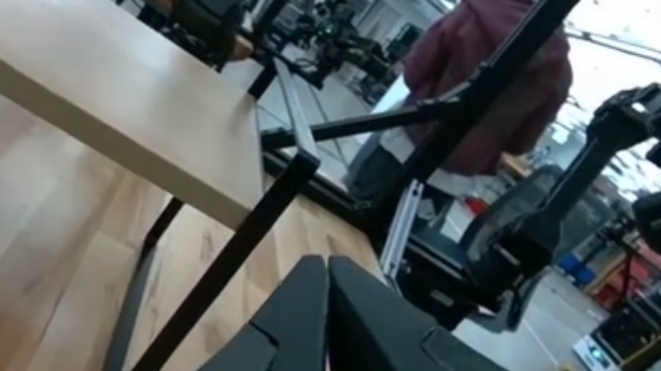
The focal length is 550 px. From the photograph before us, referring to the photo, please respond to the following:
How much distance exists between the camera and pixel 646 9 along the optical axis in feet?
12.301

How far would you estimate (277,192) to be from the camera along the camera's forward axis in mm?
222

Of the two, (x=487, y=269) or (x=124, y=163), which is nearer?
(x=124, y=163)

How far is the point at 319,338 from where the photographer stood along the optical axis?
2.76 inches

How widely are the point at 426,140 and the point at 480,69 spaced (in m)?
0.122

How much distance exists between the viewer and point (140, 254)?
0.414 metres

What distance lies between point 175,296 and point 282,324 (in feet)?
1.152

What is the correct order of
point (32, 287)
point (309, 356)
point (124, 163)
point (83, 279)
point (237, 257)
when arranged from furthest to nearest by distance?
1. point (83, 279)
2. point (32, 287)
3. point (237, 257)
4. point (124, 163)
5. point (309, 356)

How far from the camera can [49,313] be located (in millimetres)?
307

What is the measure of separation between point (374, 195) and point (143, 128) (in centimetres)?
65.4

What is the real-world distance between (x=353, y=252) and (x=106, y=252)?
399mm

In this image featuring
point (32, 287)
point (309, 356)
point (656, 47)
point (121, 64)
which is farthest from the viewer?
point (656, 47)

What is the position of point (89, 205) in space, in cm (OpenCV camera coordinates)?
(-19.3, 1.6, 42.2)

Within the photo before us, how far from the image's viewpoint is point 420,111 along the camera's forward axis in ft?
2.589

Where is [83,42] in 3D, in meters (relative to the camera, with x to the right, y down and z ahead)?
(-0.120, -0.069, 0.255)

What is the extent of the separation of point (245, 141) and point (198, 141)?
0.049 metres

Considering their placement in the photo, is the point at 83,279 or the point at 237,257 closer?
the point at 237,257

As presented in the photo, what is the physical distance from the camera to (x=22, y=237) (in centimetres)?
34.2

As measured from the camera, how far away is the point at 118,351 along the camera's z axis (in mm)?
318

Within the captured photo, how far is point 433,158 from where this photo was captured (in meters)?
0.812

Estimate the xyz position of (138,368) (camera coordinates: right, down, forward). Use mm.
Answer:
(-93, 89, 256)

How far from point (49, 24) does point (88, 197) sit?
0.701 ft

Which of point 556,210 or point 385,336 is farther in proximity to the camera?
point 556,210
